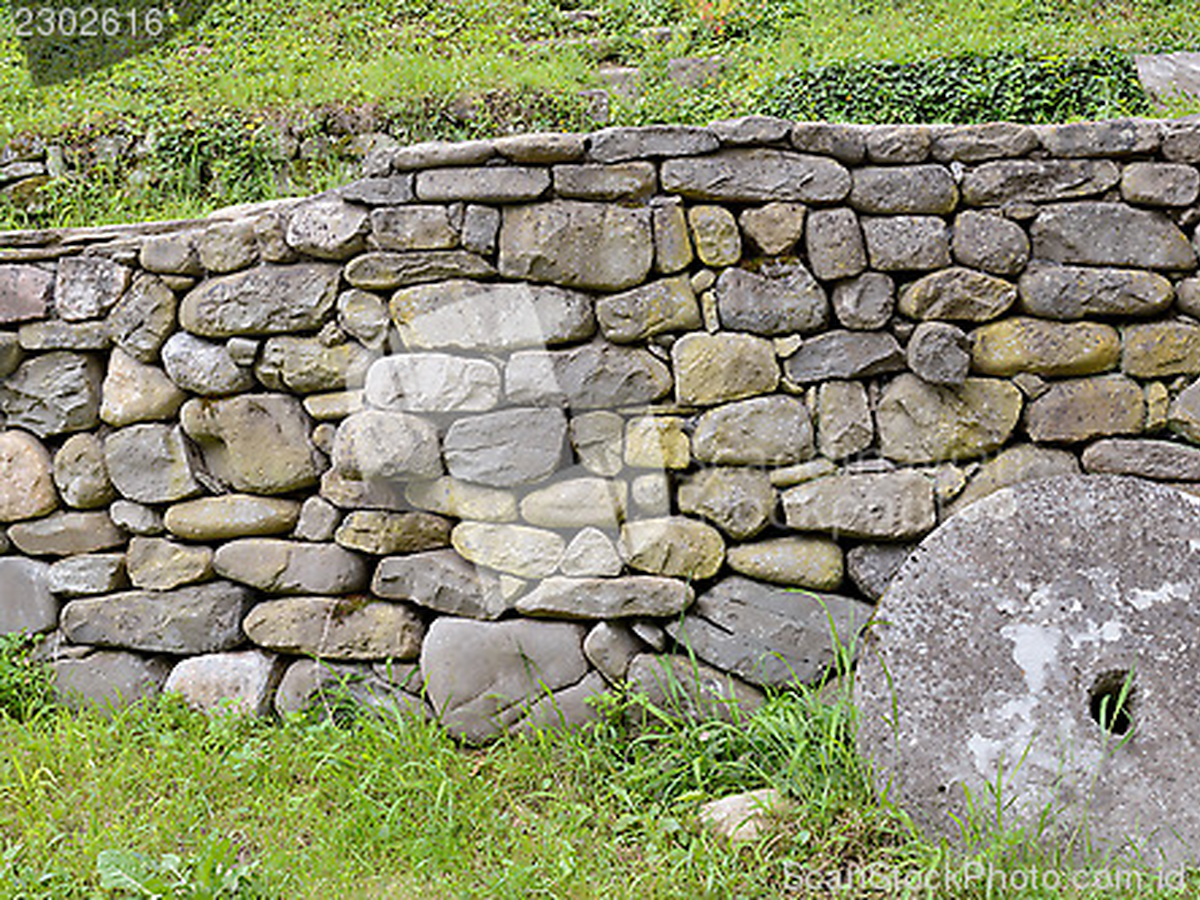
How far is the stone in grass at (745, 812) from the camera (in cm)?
259.6
